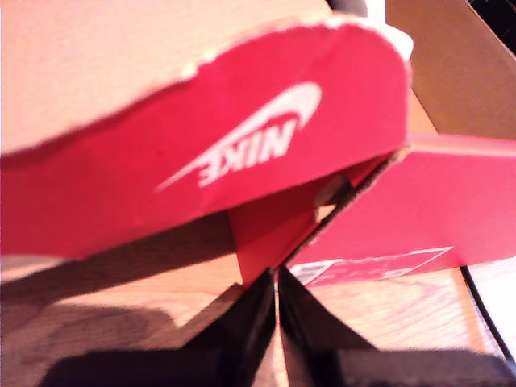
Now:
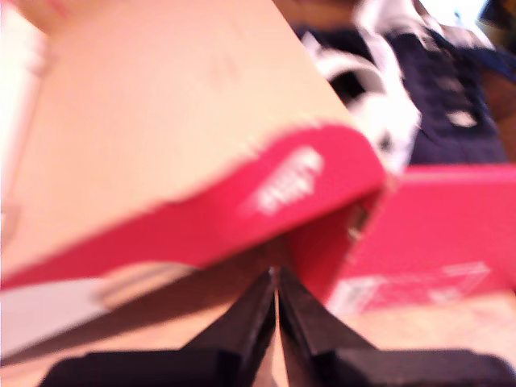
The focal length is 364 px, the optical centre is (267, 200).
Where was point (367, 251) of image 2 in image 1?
[336, 234]
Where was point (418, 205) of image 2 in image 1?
[422, 182]
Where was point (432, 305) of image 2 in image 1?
[379, 281]
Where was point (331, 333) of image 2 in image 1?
on the gripper
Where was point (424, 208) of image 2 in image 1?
[427, 186]
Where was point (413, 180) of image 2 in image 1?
[432, 148]
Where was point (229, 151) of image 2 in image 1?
[150, 68]
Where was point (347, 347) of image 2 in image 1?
on the gripper
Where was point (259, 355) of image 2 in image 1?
on the gripper
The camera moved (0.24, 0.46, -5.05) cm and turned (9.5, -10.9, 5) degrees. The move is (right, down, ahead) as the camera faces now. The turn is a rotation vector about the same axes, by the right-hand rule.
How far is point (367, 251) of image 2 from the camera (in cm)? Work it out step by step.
Match in image 1: (336, 234)
Lens distortion: small
With the camera's turn undone = (336, 234) rotated by (-9.5, 10.9, -5) degrees = (421, 290)
Shift in x = 421 − 367 = 54 px
Pixels from centre = 421 − 267 = 154 px
Depth = (focal length × move right − pixels from centre × move ahead) / shift = (364 × 0.24 − 154 × (-5.05)) / 54 = (87.36 − (-777.7)) / 54 = 865.06 / 54 = 16.0 cm
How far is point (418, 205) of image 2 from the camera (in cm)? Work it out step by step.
Match in image 1: (422, 182)
Lens distortion: small
With the camera's turn undone = (422, 182) rotated by (-9.5, 10.9, -5) degrees = (513, 226)
Shift in x = 513 − 418 = 95 px
Pixels from centre = 513 − 267 = 246 px
Depth = (focal length × move right − pixels from centre × move ahead) / shift = (364 × 0.24 − 246 × (-5.05)) / 95 = (87.36 − (-1242.3)) / 95 = 1329.66 / 95 = 14.0 cm
